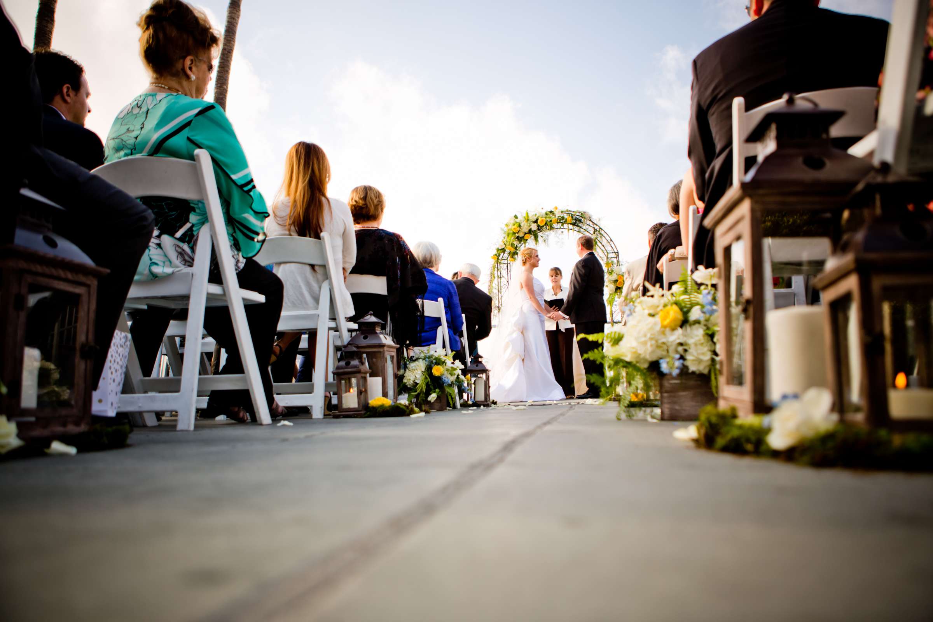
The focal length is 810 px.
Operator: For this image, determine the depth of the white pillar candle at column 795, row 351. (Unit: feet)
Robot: ~4.8 feet
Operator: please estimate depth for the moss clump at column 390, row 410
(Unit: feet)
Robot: ~10.0 feet
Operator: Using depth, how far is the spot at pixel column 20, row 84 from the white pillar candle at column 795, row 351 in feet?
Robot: ~5.2 feet
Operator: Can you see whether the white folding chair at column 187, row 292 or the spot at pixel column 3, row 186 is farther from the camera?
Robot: the white folding chair at column 187, row 292
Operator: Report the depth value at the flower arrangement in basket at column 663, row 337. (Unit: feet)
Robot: ~7.1 feet
